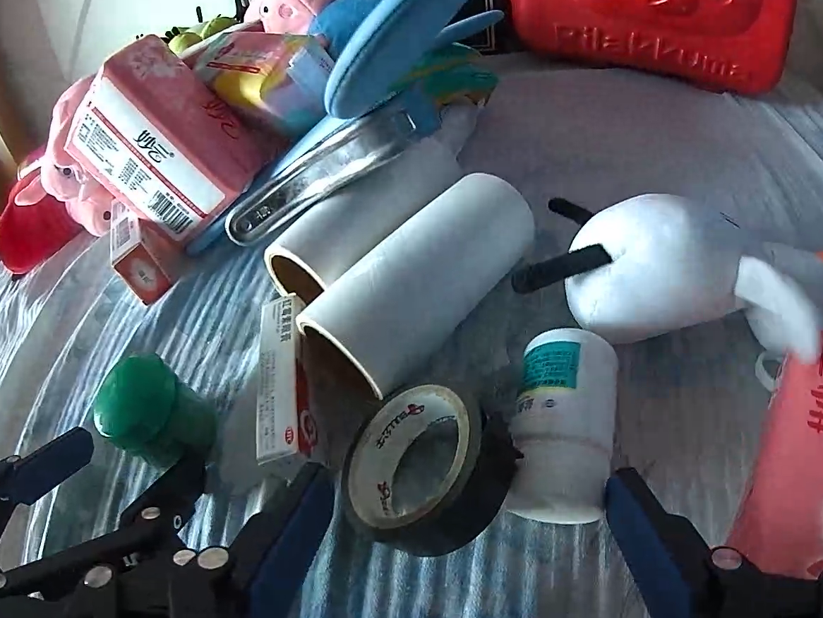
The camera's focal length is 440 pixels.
> Suppose the picture is shown in a mirror. Does the white bottle at x=562, y=428 then appear on the right?
No.
> Pulling the white bottle at x=562, y=428 to centre it in the picture: is the trailing edge its left or right side?
Right.
